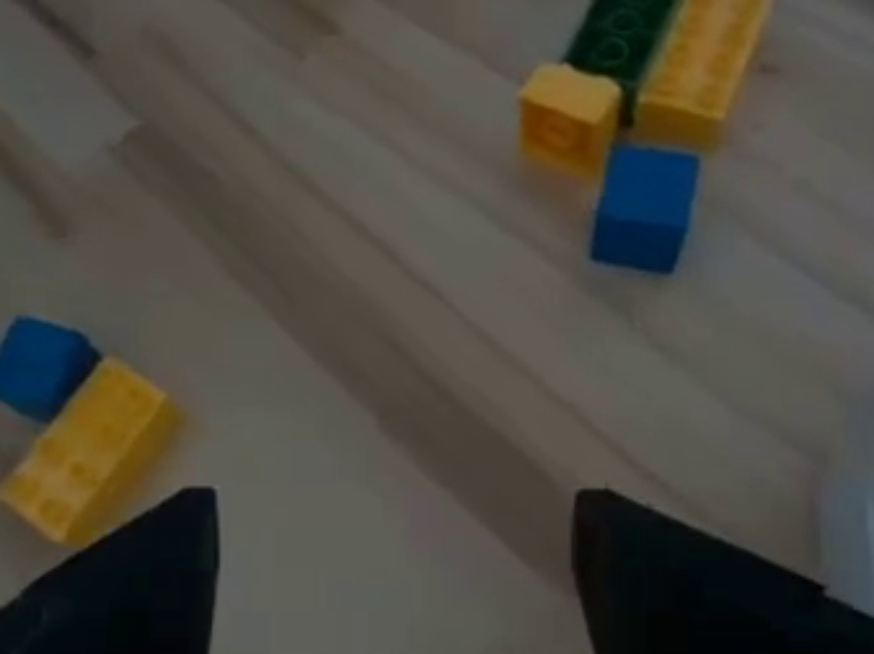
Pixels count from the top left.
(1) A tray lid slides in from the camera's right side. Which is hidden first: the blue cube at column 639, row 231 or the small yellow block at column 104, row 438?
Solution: The blue cube.
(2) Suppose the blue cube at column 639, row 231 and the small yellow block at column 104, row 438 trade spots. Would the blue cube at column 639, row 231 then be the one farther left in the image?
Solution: Yes.
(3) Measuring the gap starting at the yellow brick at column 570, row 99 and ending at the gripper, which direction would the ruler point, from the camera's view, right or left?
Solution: Left.
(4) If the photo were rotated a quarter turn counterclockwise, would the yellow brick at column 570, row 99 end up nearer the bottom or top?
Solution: Top.
